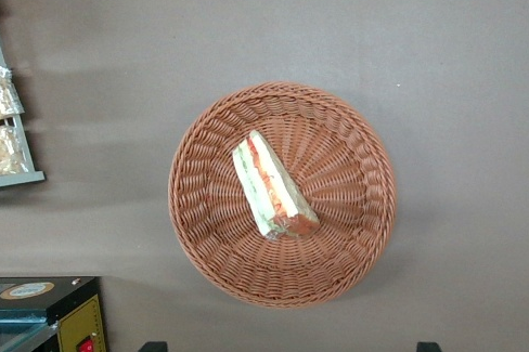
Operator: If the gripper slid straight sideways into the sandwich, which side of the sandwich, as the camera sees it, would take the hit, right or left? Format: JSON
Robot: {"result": "right"}
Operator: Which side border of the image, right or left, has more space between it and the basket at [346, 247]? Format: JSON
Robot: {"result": "left"}
